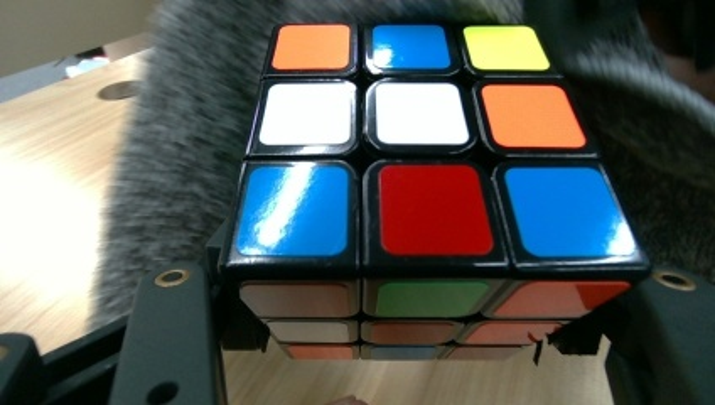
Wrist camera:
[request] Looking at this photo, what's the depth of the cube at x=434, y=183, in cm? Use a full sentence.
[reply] The estimated depth of the cube at x=434, y=183 from the camera is 6.5 cm.
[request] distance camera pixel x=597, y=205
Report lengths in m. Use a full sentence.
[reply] In this image, the depth of pixel x=597, y=205 is roughly 0.063 m.
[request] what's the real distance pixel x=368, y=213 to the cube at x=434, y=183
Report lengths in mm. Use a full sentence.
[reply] distance from pixel x=368, y=213 to the cube at x=434, y=183 is roughly 13 mm
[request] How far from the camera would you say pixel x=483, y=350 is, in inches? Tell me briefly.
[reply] The camera sees pixel x=483, y=350 at a depth of 3.8 in.
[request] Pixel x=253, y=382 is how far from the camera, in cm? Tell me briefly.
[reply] In camera coordinates, pixel x=253, y=382 has a depth of 16.5 cm.
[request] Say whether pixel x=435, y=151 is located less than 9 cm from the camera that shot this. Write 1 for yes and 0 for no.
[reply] 1
